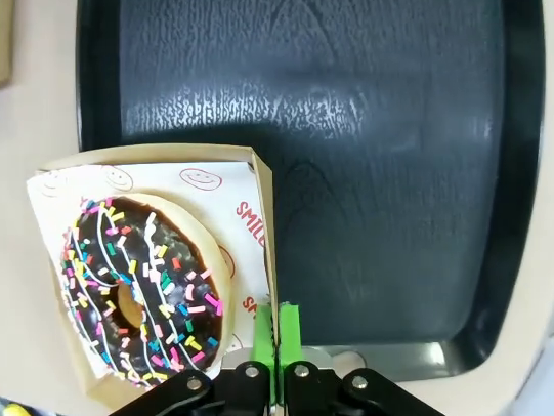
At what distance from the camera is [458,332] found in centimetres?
25.7

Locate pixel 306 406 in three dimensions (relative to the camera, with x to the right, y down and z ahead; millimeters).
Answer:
(7, 49, 83)

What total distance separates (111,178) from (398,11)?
0.185 m

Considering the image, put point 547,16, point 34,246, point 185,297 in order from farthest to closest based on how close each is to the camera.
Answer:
1. point 34,246
2. point 547,16
3. point 185,297

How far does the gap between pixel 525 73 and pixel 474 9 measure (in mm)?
52

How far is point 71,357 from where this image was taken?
0.271m

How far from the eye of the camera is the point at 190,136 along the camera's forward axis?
8.62 inches

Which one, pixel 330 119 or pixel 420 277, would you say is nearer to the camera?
pixel 330 119

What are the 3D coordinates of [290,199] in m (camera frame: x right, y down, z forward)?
(0.008, -0.005, 0.229)

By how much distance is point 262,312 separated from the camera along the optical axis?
133 mm

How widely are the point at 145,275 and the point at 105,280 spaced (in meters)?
0.022

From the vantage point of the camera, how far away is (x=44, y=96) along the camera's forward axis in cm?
21.4

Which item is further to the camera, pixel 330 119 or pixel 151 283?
pixel 330 119

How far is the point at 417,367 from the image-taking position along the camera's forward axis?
25.2 centimetres

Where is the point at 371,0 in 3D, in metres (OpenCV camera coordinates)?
(0.056, -0.124, 0.194)

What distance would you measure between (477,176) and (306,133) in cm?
11.8

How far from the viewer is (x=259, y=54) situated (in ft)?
0.673

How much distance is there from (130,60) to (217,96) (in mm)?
61

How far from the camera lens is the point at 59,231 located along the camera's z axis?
15.0 cm

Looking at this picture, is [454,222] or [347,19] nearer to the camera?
[347,19]

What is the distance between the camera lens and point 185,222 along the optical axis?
13.7cm

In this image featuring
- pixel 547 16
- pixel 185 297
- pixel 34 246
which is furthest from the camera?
pixel 34 246

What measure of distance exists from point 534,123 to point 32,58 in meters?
0.337
